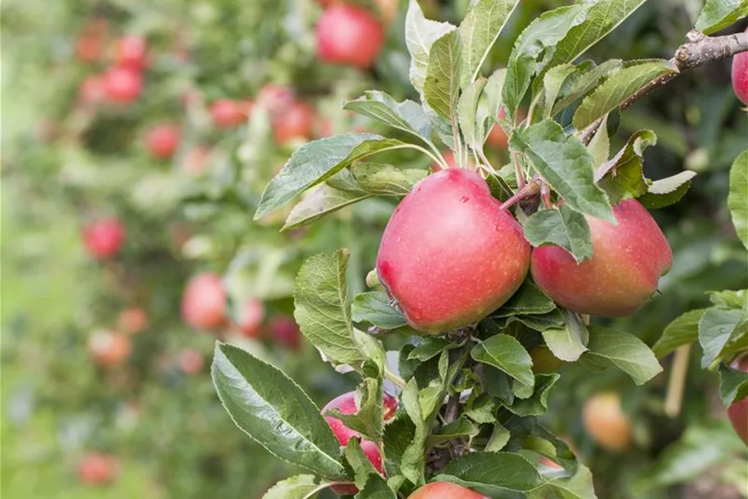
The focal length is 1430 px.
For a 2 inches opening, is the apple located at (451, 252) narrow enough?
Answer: No.
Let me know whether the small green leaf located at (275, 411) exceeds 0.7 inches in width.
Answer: Yes.
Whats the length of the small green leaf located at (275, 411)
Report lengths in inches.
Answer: Measured end to end, the small green leaf located at (275, 411) is approximately 3.3 inches.
